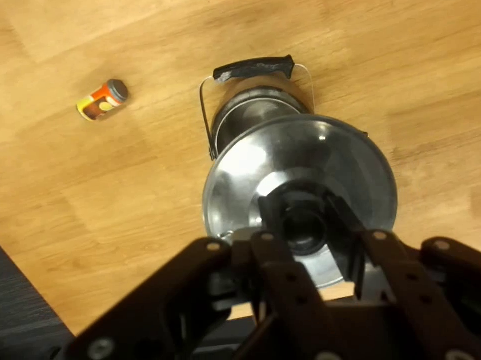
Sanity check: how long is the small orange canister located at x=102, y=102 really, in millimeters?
60
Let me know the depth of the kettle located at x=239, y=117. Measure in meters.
0.36
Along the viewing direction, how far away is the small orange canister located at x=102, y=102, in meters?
0.41
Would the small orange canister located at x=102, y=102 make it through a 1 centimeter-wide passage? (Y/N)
N
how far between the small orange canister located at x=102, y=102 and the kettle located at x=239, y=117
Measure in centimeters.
16
